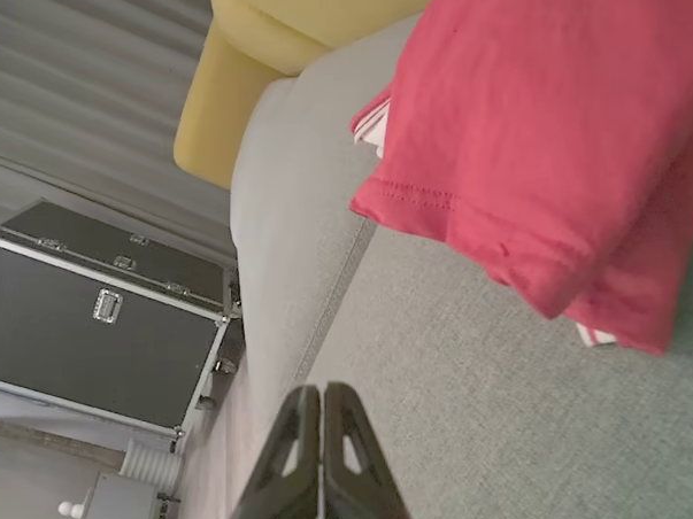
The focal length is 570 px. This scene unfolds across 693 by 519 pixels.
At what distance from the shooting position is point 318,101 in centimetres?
99.1

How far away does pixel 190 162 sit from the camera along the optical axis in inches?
109.95

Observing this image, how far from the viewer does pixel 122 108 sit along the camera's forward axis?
345.9 centimetres

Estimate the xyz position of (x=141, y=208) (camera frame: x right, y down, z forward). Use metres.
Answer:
(-1.292, -0.319, 3.609)

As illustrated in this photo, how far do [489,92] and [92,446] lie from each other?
12.290 feet

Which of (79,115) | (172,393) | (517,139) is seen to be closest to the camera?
(517,139)

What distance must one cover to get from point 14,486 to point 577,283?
3.65 metres

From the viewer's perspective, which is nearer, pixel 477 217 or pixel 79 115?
pixel 477 217

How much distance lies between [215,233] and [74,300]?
128.2 centimetres

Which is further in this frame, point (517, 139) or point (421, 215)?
point (421, 215)

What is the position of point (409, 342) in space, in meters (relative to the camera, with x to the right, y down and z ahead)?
(0.031, 0.041, 0.280)

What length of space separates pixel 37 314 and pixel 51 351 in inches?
7.73

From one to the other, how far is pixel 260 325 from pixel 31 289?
7.142ft

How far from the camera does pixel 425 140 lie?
0.685ft

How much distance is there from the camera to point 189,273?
3130 mm

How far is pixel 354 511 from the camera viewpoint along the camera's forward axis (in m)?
0.07

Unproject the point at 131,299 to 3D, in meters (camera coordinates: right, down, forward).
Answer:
(-1.008, 0.182, 2.612)

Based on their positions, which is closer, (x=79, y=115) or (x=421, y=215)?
(x=421, y=215)

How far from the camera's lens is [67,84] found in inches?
133.17

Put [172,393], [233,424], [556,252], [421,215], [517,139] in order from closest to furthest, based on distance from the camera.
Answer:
1. [556,252]
2. [517,139]
3. [421,215]
4. [233,424]
5. [172,393]

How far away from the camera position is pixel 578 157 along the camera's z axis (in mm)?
148

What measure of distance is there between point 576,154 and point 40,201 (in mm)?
3604

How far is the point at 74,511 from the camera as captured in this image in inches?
111.75
